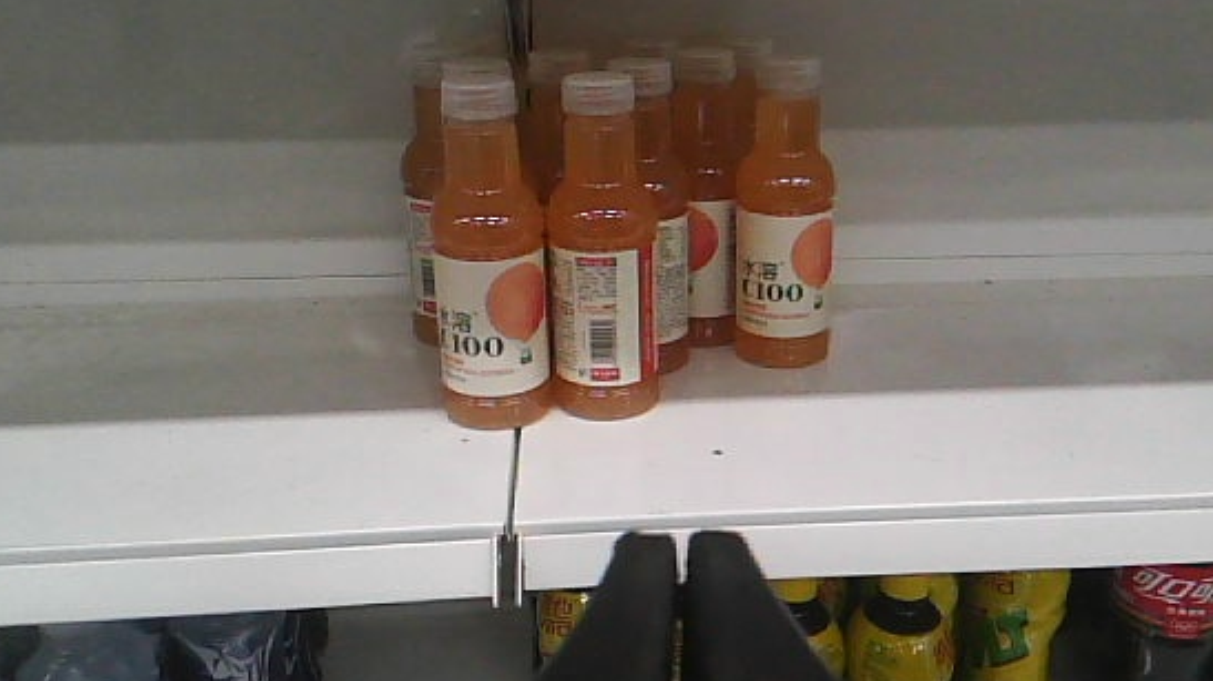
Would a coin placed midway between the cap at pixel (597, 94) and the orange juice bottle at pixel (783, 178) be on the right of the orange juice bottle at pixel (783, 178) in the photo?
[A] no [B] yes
[A] no
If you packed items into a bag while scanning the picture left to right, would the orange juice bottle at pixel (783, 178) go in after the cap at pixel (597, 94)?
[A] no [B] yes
[B] yes
